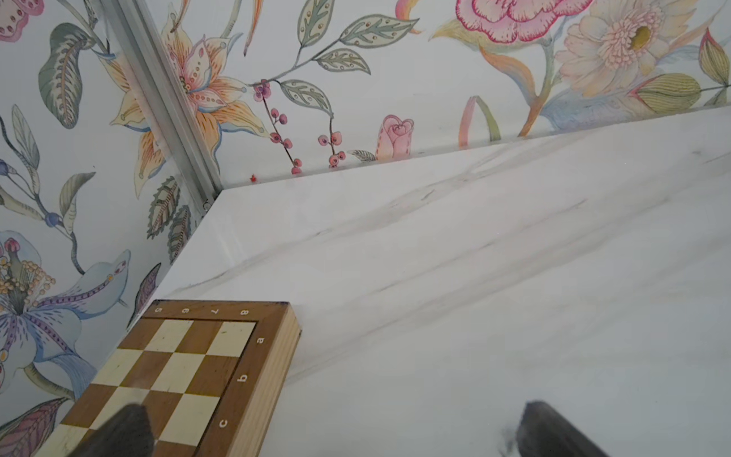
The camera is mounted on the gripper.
The folded wooden chessboard at <176, 385> sits 237 mm from the camera.
The distance between the lens and the spot at <575, 234> is 309 mm.
The range from the camera to the spot at <204, 414> is 219 mm.
Looking at the spot at <305, 97> and the spot at <29, 402>, what sits nearer the lens is the spot at <29, 402>.
Relative to the camera, the spot at <700, 244> sits at a depth of 280 mm.
In this image, the depth of the spot at <373, 316> is roughly 284 mm.
